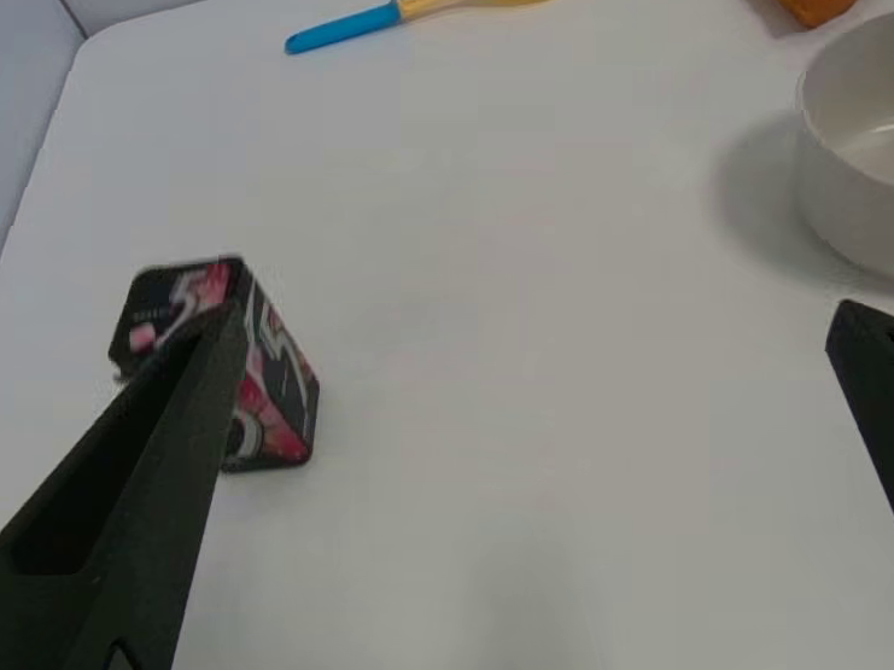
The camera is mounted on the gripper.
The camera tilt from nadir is 41°.
